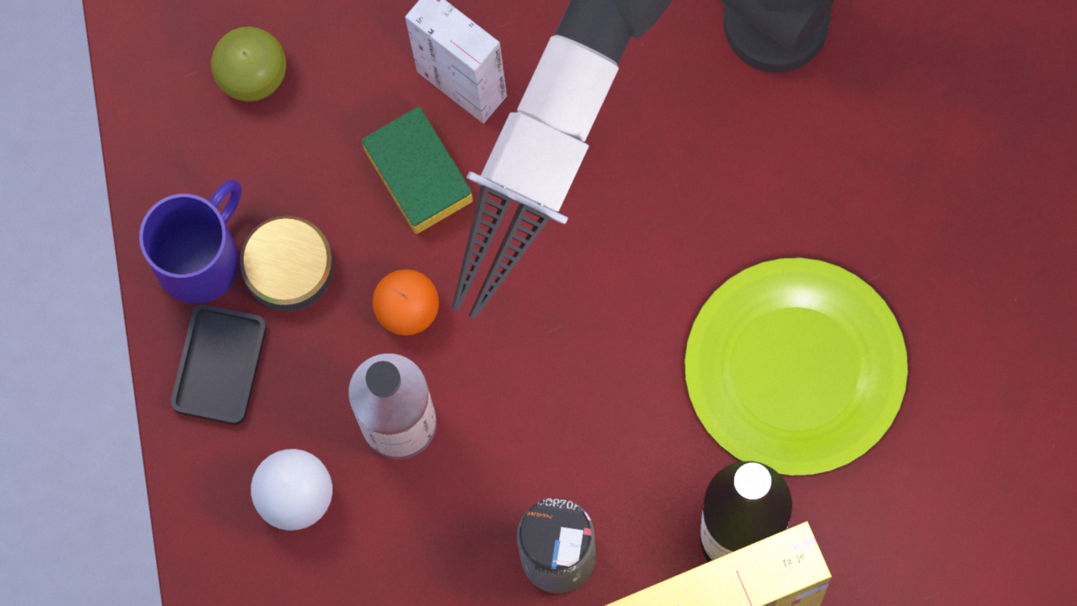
- What's the camera depth reading for the box near (457, 57) (feet)? Just the number.
= 9.7
- Depth of the spot at pixel (670, 78) from the viewer (feet)? Just the number.
= 10.3
- What is the depth value of the plate near (796, 366) (feet)? Just the number.
= 10.1
- Estimate the distance that separates the ball near (291, 489) and the tray near (218, 364). Measure in feet. Just the number.
= 0.5
- Which is closer to the camera if you compare the tray near (218, 364) and the spot at pixel (125, 376)?
= tray near (218, 364)
